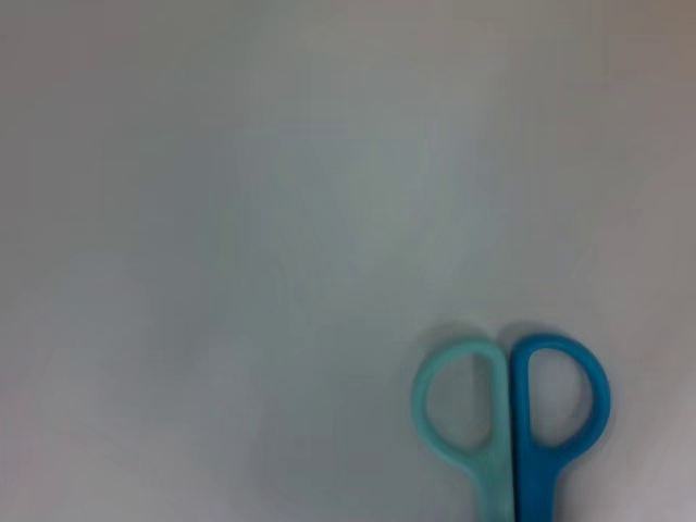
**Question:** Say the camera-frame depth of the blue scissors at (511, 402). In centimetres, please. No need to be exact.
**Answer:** Close to 18 centimetres.

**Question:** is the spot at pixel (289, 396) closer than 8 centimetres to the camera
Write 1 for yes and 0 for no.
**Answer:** 0

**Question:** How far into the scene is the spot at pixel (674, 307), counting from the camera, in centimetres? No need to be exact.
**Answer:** It's 18 centimetres away.

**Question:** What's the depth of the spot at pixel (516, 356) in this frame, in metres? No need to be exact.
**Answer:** Looks like 0.18 metres.

